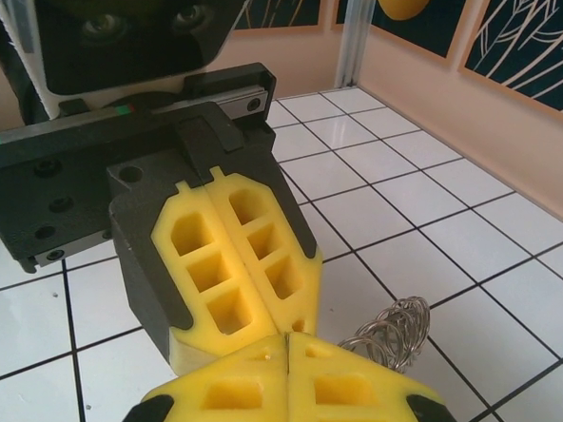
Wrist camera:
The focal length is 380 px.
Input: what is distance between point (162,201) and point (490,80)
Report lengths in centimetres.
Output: That's roughly 64.5 centimetres.
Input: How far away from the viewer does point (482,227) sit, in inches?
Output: Around 19.2 inches.
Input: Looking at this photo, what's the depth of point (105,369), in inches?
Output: 12.3 inches or so.
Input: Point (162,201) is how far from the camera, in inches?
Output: Depth: 3.9 inches.
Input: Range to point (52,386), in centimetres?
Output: 29.8 centimetres.
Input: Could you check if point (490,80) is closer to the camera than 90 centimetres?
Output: Yep
